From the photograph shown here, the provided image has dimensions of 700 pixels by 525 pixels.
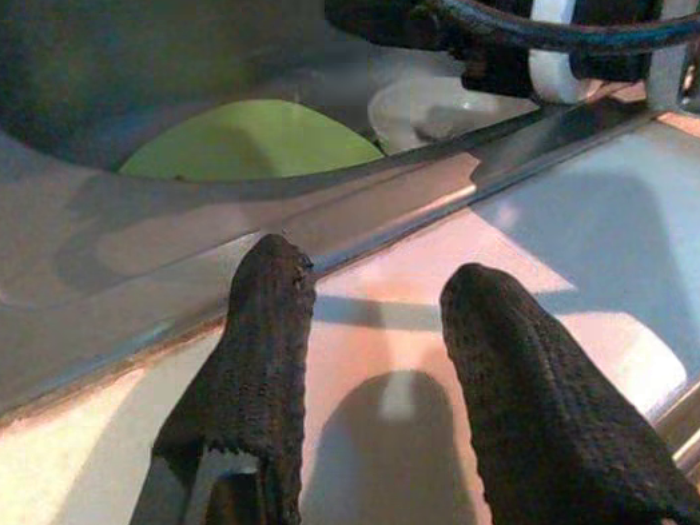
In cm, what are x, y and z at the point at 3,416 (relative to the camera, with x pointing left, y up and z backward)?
(6.3, -2.8, -9.5)

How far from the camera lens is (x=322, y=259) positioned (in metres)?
0.13

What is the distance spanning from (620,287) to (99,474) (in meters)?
0.13

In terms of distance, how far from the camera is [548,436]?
0.07 metres

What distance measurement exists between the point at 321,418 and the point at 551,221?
0.09m

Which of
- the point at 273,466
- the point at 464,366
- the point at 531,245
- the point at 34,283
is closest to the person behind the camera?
the point at 273,466

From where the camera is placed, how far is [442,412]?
11.3 centimetres

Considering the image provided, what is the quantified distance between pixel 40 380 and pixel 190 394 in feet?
0.16

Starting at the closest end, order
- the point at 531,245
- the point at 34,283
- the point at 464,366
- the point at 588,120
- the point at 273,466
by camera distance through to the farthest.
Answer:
the point at 273,466 < the point at 464,366 < the point at 34,283 < the point at 531,245 < the point at 588,120

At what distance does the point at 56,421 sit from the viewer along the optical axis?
0.321 feet

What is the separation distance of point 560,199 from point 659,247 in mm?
31

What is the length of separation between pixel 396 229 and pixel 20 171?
0.323ft

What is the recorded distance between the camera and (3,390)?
0.315 ft

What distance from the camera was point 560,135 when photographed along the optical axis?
0.18 meters

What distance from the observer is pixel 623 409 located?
0.07 m

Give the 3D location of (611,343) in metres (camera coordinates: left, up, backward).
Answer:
(-0.062, -0.019, -0.131)

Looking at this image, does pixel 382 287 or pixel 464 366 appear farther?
pixel 382 287

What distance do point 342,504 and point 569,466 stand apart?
0.160 ft

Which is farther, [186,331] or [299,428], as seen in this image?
[186,331]

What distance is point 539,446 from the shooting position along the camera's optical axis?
2.62 inches

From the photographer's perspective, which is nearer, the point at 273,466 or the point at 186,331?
the point at 273,466

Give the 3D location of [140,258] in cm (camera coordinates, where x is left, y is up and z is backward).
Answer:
(5.0, 0.1, -12.7)

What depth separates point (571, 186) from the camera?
0.558ft
